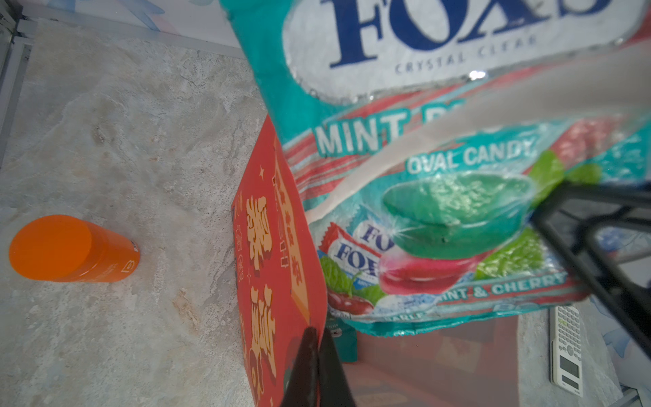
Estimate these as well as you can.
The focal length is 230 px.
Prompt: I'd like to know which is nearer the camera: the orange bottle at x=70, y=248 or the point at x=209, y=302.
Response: The orange bottle at x=70, y=248

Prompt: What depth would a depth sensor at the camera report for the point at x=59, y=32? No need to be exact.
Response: 33 cm

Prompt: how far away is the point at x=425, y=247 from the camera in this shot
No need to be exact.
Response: 8 cm

